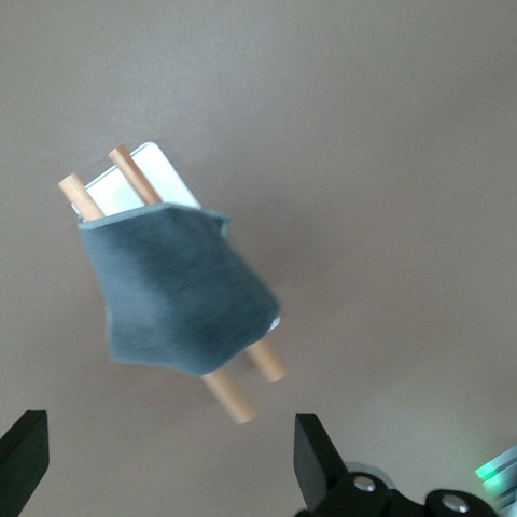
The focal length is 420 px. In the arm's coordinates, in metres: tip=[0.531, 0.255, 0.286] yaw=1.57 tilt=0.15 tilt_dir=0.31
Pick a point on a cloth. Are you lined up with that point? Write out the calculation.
Cloth: at (175, 296)
Going straight down, the gripper lands at: (176, 300)
Offset right in the image ≈ -0.001 m
Offset up in the image ≈ 0.003 m
Image right, in the arm's axes = (cos(yaw), sin(yaw)) = (cos(1.57), sin(1.57)) = (0.001, 1.000)
Image up, in the arm's axes = (-sin(yaw), cos(yaw)) = (-1.000, 0.001)
Move = offset right × image right + offset up × image up = -0.001 × (0.001, 1.000) + 0.003 × (-1.000, 0.001) = (-0.003, -0.001) m
Target = tip + move = (0.531, 0.255) + (-0.003, -0.001) = (0.528, 0.254) m
Distance to move = √((-0.003)² + (-0.001)²) = 0.003 m
Lined up (within 0.02 m)? 0.003 < 0.02, so yes
